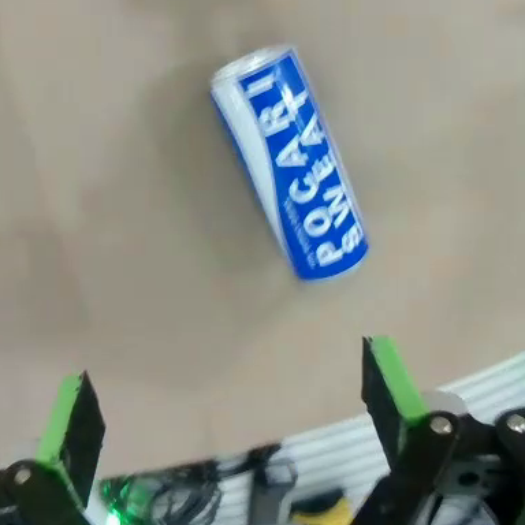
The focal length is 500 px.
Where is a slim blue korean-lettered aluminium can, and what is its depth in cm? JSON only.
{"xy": [263, 96], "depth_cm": 25.0}
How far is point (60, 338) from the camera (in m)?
0.345
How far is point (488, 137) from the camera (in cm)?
32.0
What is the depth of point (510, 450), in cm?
8.2
